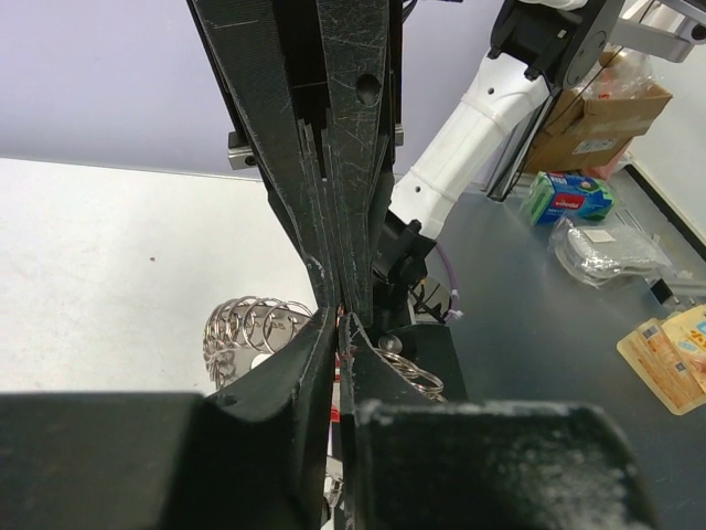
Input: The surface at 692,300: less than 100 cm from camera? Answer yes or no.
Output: Yes.
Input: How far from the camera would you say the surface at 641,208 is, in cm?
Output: About 240.1 cm.
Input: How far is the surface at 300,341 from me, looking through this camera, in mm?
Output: About 111 mm.
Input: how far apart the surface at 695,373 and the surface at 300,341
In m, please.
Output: About 0.597 m.
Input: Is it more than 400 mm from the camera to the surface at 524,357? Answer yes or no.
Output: Yes.
